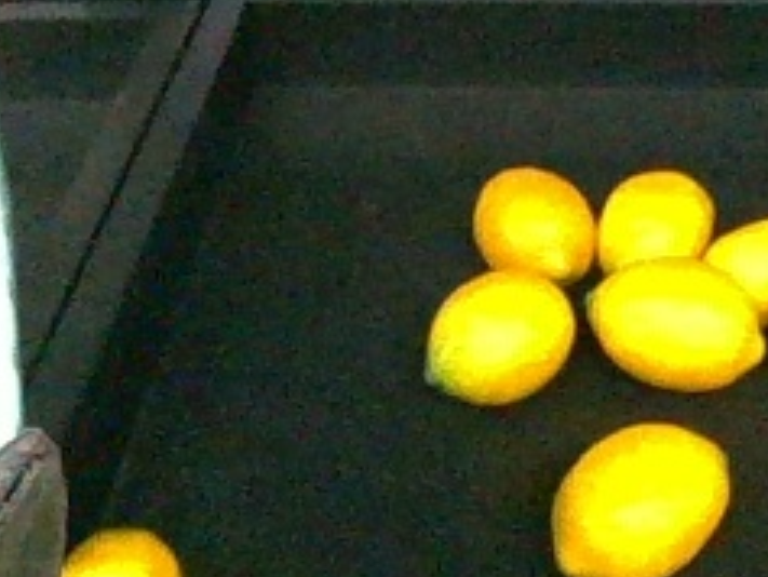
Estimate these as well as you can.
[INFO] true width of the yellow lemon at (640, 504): 87 millimeters
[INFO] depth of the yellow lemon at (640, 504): 560 millimeters
